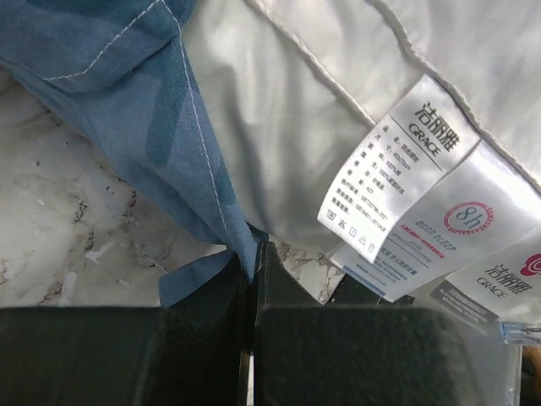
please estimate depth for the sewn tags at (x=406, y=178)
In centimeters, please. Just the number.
13.5
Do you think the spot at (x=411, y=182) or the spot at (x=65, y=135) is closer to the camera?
spot at (x=411, y=182)
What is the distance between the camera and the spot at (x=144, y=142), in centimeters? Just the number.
10.8
